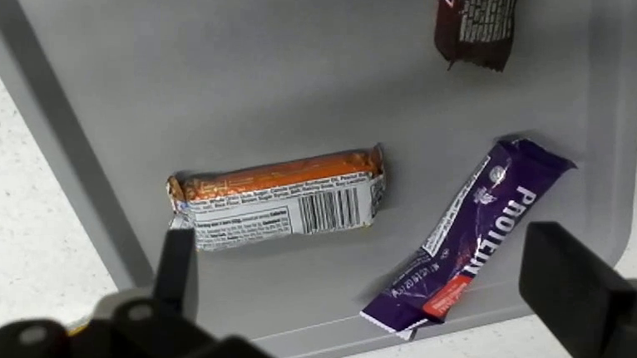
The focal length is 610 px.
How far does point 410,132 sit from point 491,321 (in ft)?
0.50

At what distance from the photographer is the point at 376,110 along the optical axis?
33.3 cm

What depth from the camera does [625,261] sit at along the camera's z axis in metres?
0.43

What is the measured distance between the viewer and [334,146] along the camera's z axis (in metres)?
0.34

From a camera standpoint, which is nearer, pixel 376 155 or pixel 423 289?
pixel 376 155

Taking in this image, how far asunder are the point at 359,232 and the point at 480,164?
8.0 centimetres

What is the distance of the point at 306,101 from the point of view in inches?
12.74

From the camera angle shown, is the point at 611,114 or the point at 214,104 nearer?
the point at 214,104

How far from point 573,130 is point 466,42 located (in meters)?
0.10

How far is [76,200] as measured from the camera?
319 millimetres

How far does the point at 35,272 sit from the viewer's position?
364 mm

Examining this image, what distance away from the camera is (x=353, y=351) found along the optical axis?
1.362ft

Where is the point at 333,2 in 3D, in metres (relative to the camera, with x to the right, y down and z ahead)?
(0.006, -0.085, 0.297)

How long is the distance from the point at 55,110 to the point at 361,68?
0.16m

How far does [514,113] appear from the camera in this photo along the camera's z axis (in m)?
0.35

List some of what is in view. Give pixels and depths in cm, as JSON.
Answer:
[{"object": "purple protein bar", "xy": [470, 237], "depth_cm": 36.1}, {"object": "orange-and-silver wrapped bar", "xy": [283, 199], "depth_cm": 32.5}]

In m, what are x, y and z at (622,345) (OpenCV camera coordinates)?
(0.046, 0.025, 0.099)

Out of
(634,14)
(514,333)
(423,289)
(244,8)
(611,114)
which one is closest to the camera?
(244,8)
